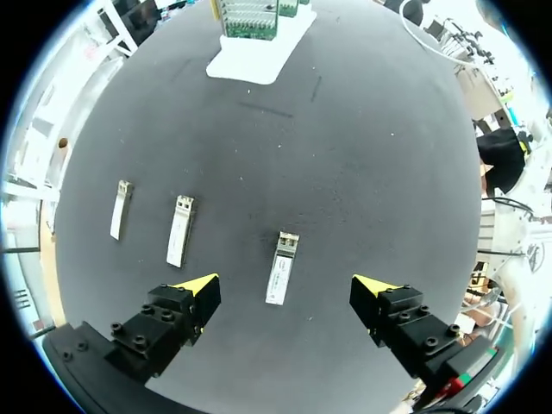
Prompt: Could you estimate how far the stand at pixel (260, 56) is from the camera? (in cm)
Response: It's 14.9 cm away.

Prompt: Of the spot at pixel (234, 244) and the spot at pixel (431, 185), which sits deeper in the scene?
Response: Probably the spot at pixel (431, 185).

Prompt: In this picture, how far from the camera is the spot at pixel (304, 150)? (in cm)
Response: The spot at pixel (304, 150) sits about 14.7 cm away.

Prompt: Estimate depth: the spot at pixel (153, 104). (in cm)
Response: About 13.7 cm.

